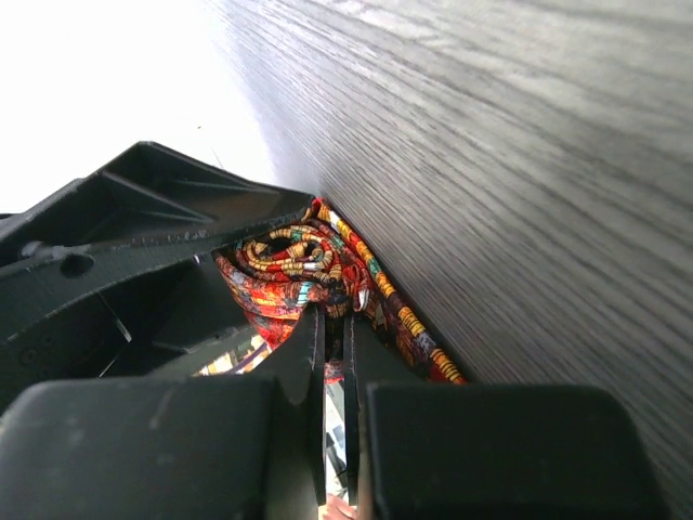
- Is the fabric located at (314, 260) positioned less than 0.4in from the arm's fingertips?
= no
